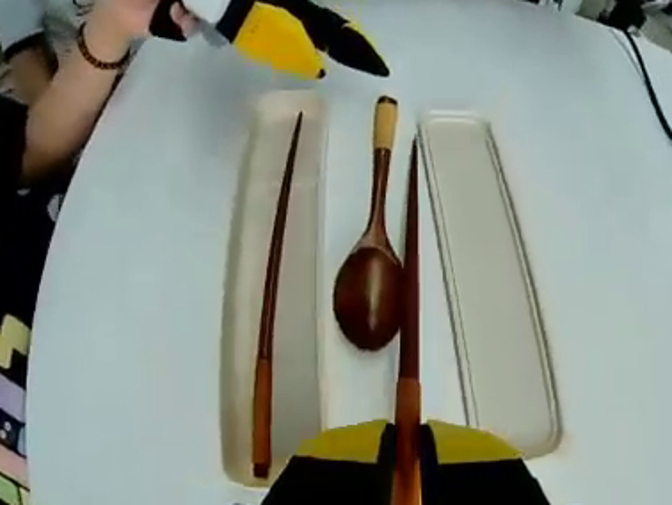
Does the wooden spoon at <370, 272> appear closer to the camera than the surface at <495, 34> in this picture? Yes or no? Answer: yes
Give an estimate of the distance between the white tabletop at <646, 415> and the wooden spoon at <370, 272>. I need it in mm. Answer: about 204 mm
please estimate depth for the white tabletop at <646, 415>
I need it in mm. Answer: about 164 mm
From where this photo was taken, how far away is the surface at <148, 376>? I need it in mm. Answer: about 192 mm
